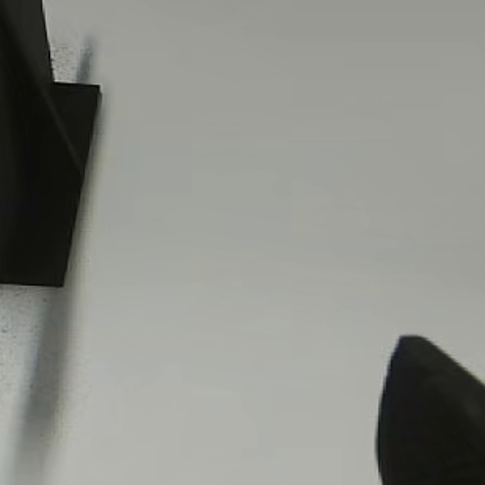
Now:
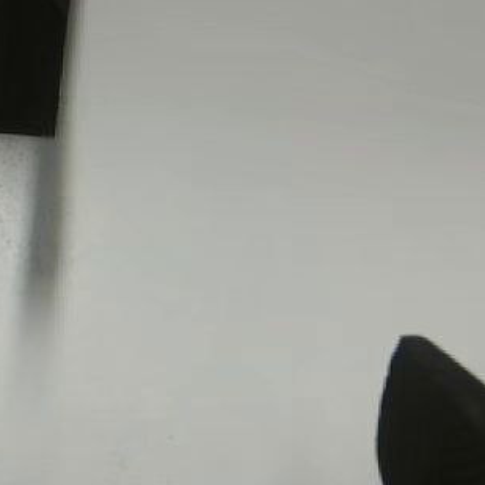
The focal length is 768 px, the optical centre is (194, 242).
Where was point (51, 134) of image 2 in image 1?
[59, 284]
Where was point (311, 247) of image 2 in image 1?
[320, 390]
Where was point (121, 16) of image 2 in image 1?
[131, 190]
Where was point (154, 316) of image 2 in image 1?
[158, 459]
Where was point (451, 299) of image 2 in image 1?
hidden
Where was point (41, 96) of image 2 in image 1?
[52, 252]
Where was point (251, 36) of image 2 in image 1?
[251, 206]
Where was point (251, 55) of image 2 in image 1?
[252, 221]
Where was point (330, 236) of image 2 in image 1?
[338, 379]
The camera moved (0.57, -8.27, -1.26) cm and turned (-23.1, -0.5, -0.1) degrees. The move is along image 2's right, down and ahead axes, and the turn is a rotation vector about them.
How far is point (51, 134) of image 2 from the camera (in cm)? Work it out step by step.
In image 1: (59, 284)
Lens distortion: small
With the camera's turn undone = (59, 284) rotated by (23.1, 0.5, 0.1) degrees = (58, -37)
Parallax in y = -37 - 134 = -171 px
Pixels from centre = -37 - 242 = -279 px
Depth = (focal length * move down - pixels from centre * move ahead) / parallax = (768 * (-8.27) - (-279) * (-1.26)) / (-171) = (-6351.36 - 351.54) / (-171) = -6702.9 / (-171) = 39.2 cm
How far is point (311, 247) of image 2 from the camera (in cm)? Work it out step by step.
In image 1: (320, 390)
Lens distortion: small
With the camera's turn undone = (320, 390) rotated by (23.1, 0.5, 0.1) degrees = (328, 76)
Parallax in y = 76 - 247 = -171 px
Pixels from centre = 76 - 242 = -166 px
Depth = (focal length * move down - pixels from centre * move ahead) / parallax = (768 * (-8.27) - (-166) * (-1.26)) / (-171) = (-6351.36 - 209.16) / (-171) = -6560.52 / (-171) = 38.4 cm
